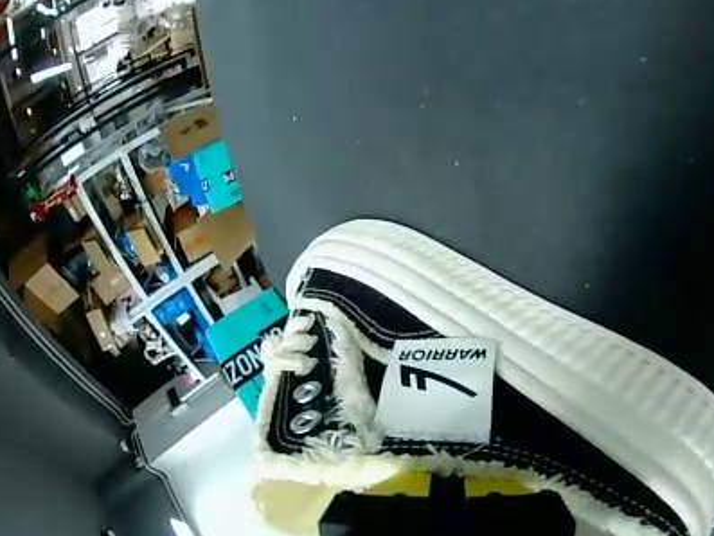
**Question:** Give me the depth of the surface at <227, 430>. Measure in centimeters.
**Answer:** The camera is 344.6 cm from the surface at <227, 430>.

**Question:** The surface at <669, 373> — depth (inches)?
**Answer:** Close to 2.9 in.

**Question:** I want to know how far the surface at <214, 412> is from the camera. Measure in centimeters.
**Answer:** The camera is 335.0 cm from the surface at <214, 412>.

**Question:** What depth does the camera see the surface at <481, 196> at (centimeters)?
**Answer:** Roughly 12.3 cm.

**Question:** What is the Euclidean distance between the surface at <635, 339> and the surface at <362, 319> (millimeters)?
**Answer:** Around 105 mm, point to point.

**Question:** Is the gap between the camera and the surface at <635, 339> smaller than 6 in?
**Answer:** yes

